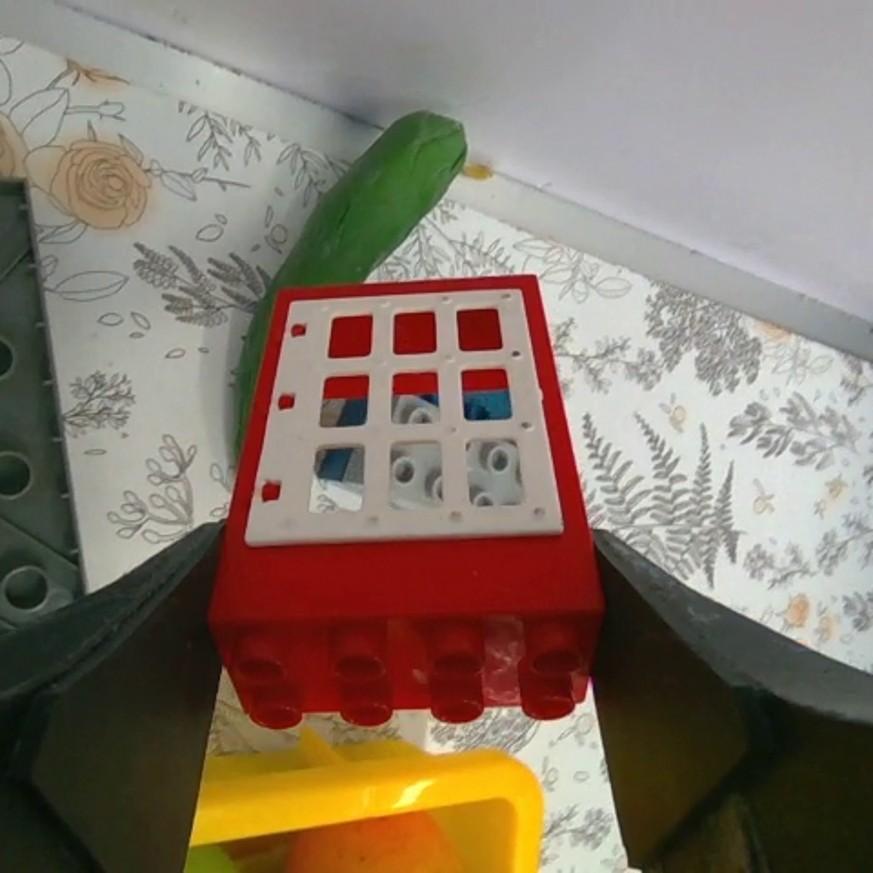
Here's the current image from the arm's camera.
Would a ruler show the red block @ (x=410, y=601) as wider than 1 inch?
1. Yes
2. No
1.

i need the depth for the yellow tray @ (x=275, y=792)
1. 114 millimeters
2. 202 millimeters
2.

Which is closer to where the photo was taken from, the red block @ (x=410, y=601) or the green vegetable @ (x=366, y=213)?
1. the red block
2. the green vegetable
1.

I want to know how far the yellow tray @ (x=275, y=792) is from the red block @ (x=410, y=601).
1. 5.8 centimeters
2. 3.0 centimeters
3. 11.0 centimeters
3.

